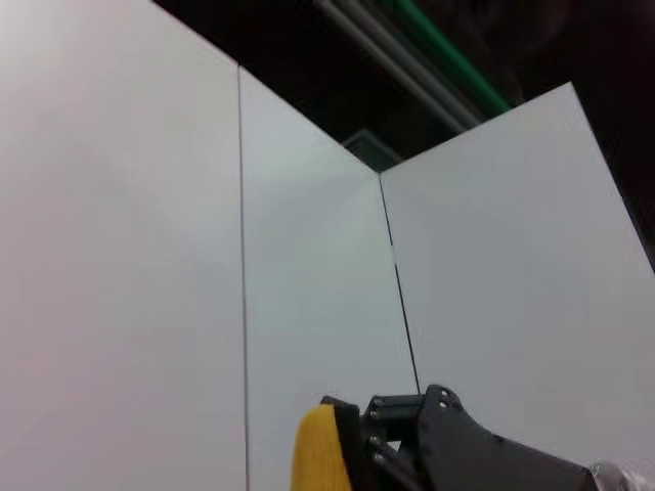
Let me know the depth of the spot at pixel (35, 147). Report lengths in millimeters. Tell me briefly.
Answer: 586 mm.
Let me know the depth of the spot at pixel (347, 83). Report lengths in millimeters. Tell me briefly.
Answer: 2299 mm.
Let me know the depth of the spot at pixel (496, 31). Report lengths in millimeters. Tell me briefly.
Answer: 2399 mm.
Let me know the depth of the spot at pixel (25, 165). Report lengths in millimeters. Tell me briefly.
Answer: 569 mm.
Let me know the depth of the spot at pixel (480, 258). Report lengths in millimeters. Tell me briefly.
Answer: 1011 mm.
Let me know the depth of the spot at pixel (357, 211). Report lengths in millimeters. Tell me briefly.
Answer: 1054 mm.
